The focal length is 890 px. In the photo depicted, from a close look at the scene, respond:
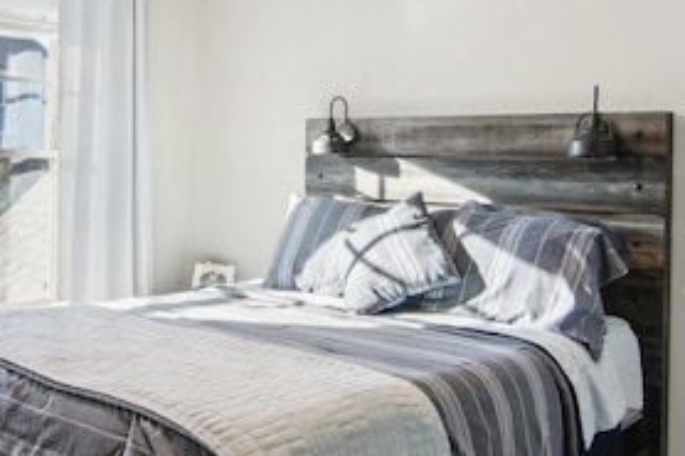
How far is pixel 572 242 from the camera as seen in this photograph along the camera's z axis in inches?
123

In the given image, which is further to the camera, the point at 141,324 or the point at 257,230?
the point at 257,230

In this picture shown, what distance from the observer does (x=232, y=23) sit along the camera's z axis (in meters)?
4.64

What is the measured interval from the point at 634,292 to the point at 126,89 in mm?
2486

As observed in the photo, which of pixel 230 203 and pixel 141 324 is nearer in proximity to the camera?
pixel 141 324

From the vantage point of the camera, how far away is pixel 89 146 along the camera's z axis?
4191 mm

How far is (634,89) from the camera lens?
132 inches

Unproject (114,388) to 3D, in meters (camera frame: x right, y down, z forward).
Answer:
(-0.52, 0.36, 2.03)

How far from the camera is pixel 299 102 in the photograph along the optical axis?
4.38 metres

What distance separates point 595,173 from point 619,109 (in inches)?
10.1

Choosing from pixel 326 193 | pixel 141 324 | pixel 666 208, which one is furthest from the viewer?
pixel 326 193

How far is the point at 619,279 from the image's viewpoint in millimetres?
3311

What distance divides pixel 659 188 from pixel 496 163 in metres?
0.63

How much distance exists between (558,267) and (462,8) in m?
1.27

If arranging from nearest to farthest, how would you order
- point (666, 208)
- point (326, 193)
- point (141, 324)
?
1. point (141, 324)
2. point (666, 208)
3. point (326, 193)

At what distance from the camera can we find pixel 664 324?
3.29 meters

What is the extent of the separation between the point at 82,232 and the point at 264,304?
1.29 m

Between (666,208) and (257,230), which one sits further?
(257,230)

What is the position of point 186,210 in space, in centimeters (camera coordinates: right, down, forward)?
(-87, -10, 489)

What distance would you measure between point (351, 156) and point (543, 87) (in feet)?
3.12

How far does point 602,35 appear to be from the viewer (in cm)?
341

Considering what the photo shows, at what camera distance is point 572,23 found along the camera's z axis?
347cm

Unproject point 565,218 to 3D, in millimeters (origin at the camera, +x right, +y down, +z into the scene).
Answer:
(793, -44, 3314)
